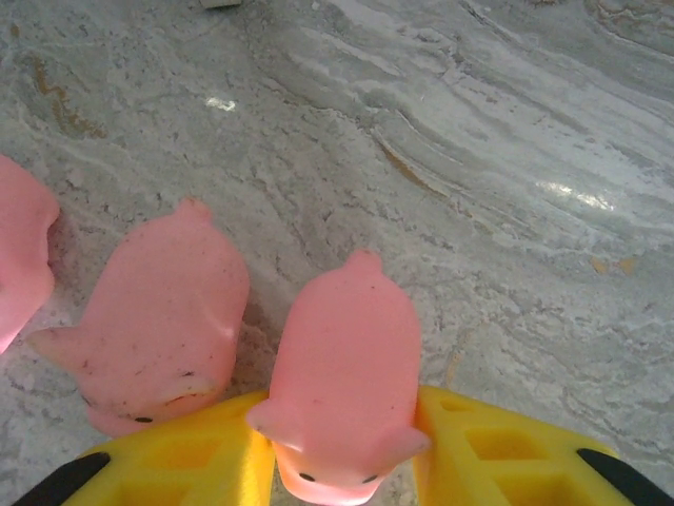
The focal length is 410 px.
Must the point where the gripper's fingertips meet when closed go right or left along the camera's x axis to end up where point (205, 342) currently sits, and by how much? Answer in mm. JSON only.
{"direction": "left", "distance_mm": 26}

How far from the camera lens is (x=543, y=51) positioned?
0.405ft

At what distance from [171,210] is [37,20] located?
74mm

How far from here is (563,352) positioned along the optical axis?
10.2cm

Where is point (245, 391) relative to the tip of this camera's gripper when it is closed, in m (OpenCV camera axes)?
(-0.023, -0.003, 0.004)

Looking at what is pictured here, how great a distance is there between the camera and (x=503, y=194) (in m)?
0.11

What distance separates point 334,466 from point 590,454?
0.04 metres

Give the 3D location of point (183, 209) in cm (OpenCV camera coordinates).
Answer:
(-3.2, -0.9, 8.4)

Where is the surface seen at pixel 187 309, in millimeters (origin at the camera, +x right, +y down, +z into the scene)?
(-28, 11, 78)

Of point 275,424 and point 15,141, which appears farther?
point 15,141

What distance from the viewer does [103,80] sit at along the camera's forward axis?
4.59 inches

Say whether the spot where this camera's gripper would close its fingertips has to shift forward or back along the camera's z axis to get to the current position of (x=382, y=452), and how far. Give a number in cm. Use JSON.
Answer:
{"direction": "back", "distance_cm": 2.2}

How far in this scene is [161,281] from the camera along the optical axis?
77 mm

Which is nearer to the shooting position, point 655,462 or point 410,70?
point 655,462

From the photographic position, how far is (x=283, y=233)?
0.351 feet

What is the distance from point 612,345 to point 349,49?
10.8 centimetres

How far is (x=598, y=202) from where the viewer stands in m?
0.11

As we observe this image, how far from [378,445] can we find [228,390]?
42mm

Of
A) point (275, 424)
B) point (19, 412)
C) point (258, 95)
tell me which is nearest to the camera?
point (275, 424)

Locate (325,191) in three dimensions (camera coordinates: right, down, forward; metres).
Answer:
(-0.003, -0.017, 0.110)

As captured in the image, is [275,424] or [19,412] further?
[19,412]

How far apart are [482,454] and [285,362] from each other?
0.04 m

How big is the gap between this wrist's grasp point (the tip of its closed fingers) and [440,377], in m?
0.03

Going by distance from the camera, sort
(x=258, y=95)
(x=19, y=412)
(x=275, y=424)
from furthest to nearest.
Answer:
1. (x=258, y=95)
2. (x=19, y=412)
3. (x=275, y=424)

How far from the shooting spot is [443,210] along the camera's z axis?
0.11m

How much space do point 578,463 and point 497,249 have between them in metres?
0.06

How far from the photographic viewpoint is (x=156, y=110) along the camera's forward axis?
11.5cm
